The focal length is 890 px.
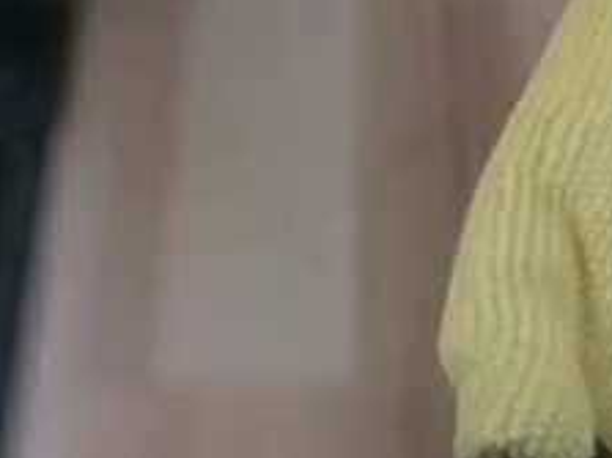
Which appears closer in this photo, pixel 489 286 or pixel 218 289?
pixel 489 286

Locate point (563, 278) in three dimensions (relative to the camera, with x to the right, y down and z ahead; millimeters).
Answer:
(32, 6, 107)

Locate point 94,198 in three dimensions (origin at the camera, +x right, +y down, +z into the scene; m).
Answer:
(-0.036, -0.005, 0.165)

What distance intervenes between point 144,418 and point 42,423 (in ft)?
0.055

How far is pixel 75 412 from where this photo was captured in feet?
0.482

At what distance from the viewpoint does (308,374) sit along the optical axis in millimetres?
140

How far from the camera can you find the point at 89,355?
15.1 centimetres

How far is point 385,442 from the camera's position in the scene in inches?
5.21

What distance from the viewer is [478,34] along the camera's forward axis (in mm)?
162

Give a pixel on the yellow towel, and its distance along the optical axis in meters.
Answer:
(522, 442), 0.092 meters

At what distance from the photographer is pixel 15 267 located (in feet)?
0.531

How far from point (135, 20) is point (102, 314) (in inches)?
2.41

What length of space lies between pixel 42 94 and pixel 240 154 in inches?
1.63

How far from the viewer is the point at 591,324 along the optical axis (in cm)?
10.7

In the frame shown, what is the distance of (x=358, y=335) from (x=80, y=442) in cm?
4.7

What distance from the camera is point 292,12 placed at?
6.87 inches

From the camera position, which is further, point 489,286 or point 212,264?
point 212,264
